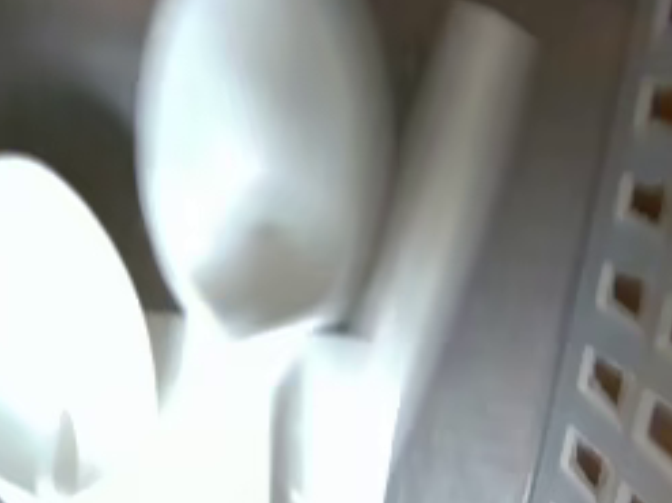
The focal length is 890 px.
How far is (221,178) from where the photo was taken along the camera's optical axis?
0.402 ft

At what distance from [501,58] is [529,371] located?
0.050m

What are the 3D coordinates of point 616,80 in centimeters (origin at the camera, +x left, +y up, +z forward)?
(-4.2, 2.6, 14.2)

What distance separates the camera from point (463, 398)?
0.150 m

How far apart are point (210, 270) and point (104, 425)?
0.033 m

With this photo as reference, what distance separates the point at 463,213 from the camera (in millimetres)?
141

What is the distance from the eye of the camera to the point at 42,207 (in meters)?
0.124

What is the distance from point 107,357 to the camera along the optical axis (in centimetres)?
13.1

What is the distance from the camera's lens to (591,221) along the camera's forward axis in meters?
0.146

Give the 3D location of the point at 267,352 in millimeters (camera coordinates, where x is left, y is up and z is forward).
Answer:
(10, -15, 131)

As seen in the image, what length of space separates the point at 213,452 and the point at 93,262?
34 millimetres

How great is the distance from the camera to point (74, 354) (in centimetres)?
13.2

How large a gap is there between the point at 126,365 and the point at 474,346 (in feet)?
0.186

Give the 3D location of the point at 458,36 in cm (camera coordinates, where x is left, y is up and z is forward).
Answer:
(-1.8, 3.2, 13.8)

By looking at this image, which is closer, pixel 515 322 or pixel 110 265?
pixel 110 265

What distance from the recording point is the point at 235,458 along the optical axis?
13.2cm

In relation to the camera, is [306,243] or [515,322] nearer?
[306,243]

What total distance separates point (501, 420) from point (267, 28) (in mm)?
75

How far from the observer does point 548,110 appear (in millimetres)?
142

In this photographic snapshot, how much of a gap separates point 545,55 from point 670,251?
36 mm
